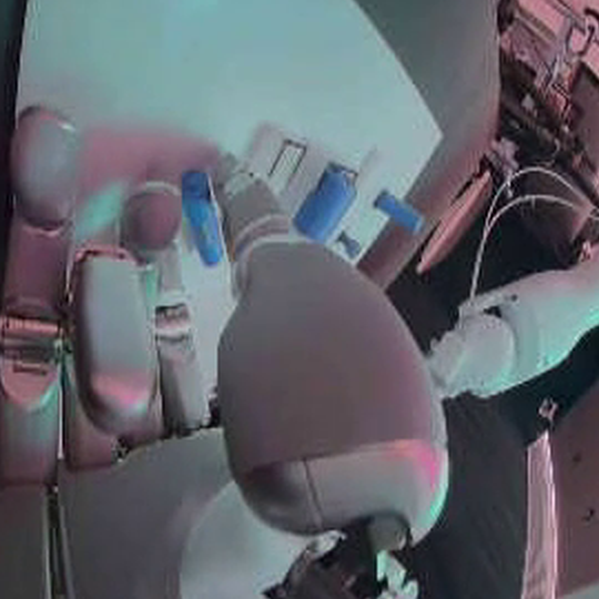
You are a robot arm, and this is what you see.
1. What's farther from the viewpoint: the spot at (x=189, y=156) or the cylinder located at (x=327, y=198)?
The cylinder located at (x=327, y=198).
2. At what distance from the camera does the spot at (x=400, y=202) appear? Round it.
Approximately 0.27 m.
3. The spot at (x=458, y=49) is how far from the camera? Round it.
Approximately 0.23 m.
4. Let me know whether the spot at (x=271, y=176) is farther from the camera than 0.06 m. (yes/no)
Yes.
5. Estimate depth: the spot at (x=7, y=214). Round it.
Approximately 0.07 m.
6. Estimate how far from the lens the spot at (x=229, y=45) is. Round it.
Approximately 0.10 m.
